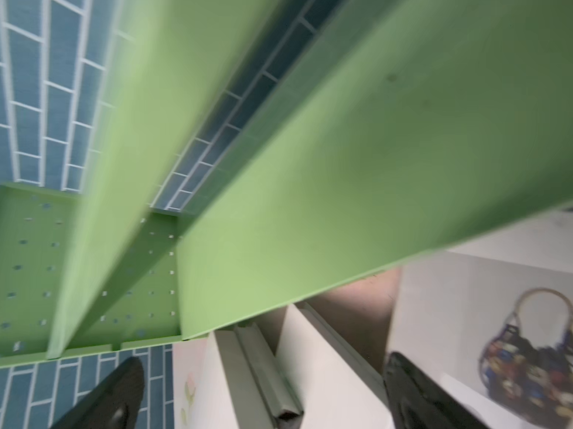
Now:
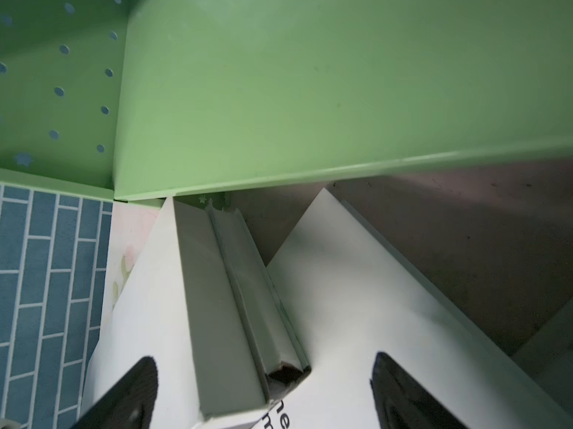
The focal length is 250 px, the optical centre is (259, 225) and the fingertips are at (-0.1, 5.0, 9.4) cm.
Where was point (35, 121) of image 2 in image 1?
[144, 311]
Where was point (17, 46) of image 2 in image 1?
[135, 280]
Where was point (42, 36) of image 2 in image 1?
[143, 270]
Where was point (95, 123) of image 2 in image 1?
[168, 301]
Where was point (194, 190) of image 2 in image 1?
[233, 322]
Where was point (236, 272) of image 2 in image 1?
[255, 365]
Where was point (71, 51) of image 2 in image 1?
[154, 271]
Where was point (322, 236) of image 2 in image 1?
[297, 330]
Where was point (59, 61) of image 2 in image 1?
[150, 278]
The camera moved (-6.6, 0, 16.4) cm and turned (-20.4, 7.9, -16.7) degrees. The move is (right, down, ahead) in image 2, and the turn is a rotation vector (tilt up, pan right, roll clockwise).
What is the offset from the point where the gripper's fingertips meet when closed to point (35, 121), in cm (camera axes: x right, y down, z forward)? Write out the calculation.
Match in image 1: (144, 311)
Lens distortion: small
With the camera's turn undone = (144, 311) rotated by (20.4, -7.9, 16.7) degrees = (96, 180)
Parallax in x = 96 − 35 = 61 px
Pixels from centre = 96 − 259 = -163 px
Depth = (focal length × move right − pixels from centre × move ahead) ÷ parallax = (250 × (-6.6) − (-163) × 16.4) ÷ 61 = (-1650 − (-2673.2)) ÷ 61 = 1023.2 ÷ 61 = 16.8 cm
Right of the camera ≈ -15.1 cm
Down from the camera ≈ -6.5 cm
From the fingertips = (right, down, depth) − fingertips = (-15.1, -6.5, 16.8) − (-0.1, 5.0, 9.4) = (-15.0, -11.5, 7.4) cm
Between the fingers? no
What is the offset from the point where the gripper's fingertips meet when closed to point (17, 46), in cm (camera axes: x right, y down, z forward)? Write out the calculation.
Match in image 1: (135, 280)
Lens distortion: small, but non-square pixels can throw off triangulation
Depth ≈ 16.4 cm
Right of the camera ≈ -15.9 cm
Down from the camera ≈ -11.0 cm
From the fingertips = (right, down, depth) − fingertips = (-15.9, -11.0, 16.4) − (-0.1, 5.0, 9.4) = (-15.8, -16.0, 7.0) cm
Between the fingers? no
